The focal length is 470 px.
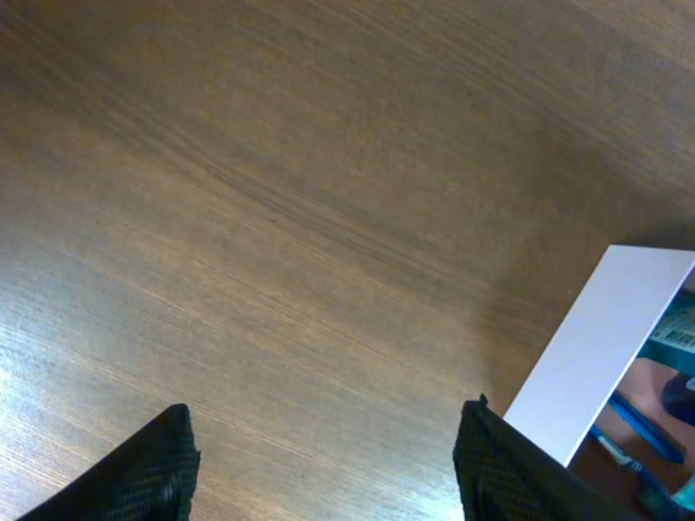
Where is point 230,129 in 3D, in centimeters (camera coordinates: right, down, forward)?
(-9.4, -10.6, 37.6)

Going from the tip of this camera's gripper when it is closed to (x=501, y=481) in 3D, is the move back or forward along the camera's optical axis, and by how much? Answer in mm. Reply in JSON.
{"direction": "back", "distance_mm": 22}

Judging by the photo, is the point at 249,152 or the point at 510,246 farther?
the point at 510,246

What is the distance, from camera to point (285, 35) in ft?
1.231

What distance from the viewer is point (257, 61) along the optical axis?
374 millimetres

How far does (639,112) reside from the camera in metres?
0.411

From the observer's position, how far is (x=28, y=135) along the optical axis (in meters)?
0.360

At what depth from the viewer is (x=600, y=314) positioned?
1.246ft

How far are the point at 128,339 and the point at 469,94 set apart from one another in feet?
1.142

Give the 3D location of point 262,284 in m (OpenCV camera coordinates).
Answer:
(-0.070, 0.020, 0.388)

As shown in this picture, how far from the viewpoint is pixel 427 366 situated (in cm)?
40.8

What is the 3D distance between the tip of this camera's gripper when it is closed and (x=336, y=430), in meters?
0.329

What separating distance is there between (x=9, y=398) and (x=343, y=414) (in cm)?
27.8

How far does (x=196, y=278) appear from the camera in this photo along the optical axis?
382 mm

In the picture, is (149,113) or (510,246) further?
(510,246)

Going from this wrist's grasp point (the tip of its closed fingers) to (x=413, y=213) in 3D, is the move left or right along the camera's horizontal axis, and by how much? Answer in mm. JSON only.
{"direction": "right", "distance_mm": 59}

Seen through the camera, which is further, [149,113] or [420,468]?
[420,468]

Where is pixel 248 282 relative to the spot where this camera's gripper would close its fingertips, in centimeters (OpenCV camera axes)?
(-7.8, -1.5, 29.2)

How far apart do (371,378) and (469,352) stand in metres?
0.088

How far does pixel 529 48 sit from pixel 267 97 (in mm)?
222

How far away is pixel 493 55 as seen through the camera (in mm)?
394

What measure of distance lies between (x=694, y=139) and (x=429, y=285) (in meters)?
0.266

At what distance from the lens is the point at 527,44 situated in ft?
1.300

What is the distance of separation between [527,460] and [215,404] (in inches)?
14.28

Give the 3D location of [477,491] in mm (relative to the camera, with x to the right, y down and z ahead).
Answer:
(23, 41, 84)
